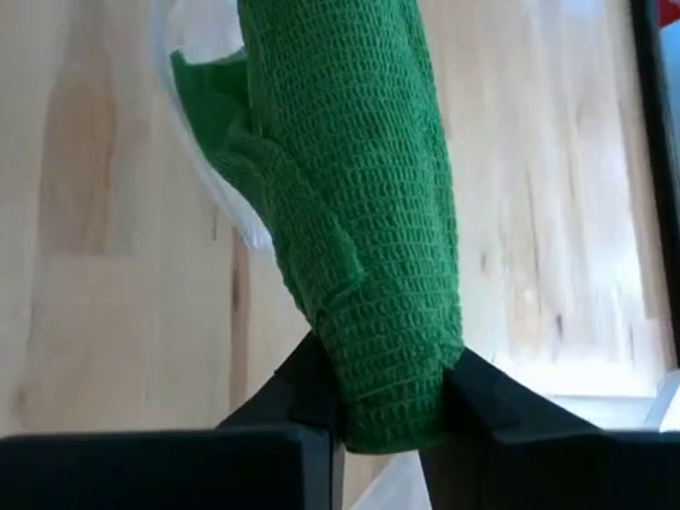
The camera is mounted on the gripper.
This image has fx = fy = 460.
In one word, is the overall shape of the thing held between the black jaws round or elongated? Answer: Elongated
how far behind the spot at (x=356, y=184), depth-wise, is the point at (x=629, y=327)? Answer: 371mm
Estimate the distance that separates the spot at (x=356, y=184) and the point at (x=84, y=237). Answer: 178mm
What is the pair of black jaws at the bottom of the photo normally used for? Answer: Gripping and picking up objects
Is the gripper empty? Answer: No, it is holding a piece of green cloth.
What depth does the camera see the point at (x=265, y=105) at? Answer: 92mm
